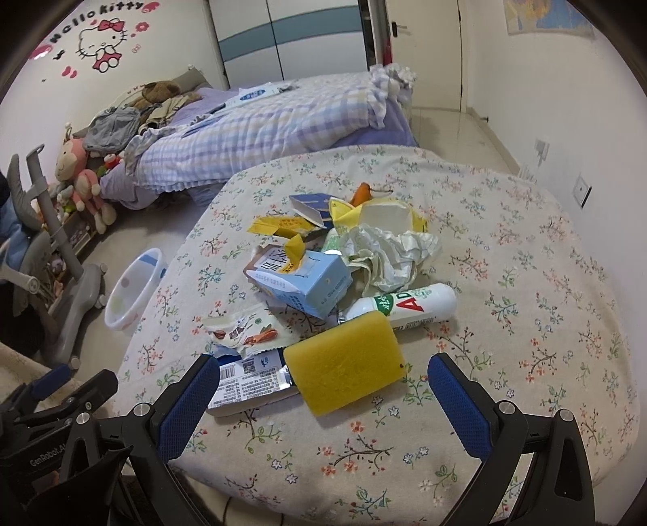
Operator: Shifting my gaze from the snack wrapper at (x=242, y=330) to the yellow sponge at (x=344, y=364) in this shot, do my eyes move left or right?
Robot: Right.
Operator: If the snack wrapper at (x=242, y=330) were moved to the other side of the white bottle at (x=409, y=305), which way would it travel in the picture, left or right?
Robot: Right.
